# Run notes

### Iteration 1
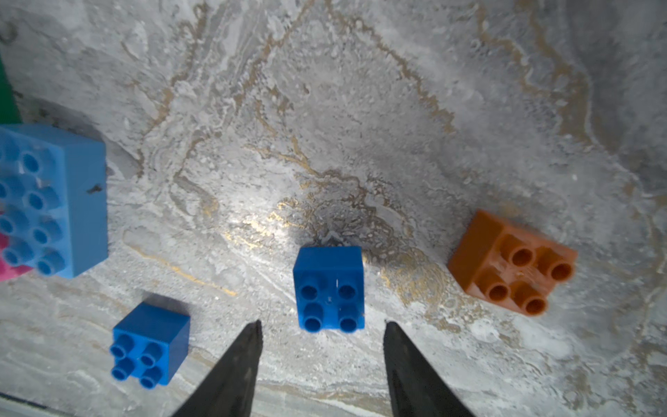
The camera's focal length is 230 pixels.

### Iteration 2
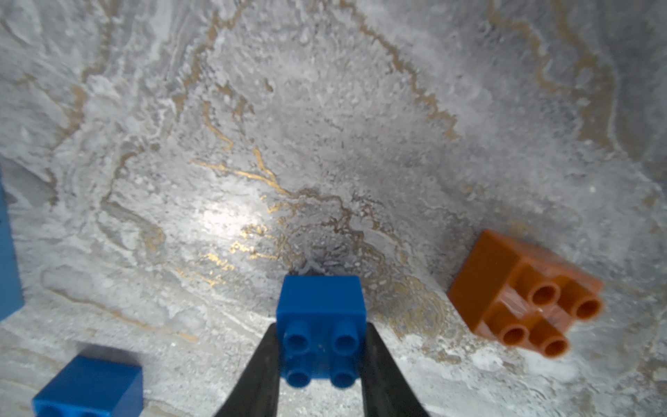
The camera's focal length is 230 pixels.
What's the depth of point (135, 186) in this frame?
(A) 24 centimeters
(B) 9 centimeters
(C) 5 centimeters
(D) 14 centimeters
B

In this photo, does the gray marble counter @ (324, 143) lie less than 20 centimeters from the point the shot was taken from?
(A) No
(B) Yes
B

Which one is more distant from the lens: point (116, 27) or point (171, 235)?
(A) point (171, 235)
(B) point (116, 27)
A

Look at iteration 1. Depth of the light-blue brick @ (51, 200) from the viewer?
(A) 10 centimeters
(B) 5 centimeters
A

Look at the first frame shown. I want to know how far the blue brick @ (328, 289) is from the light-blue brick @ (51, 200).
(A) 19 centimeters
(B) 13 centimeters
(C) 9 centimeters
B

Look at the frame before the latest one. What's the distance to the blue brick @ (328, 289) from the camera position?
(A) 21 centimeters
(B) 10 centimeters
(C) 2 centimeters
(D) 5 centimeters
B

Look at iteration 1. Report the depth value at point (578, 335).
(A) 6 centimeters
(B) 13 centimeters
B

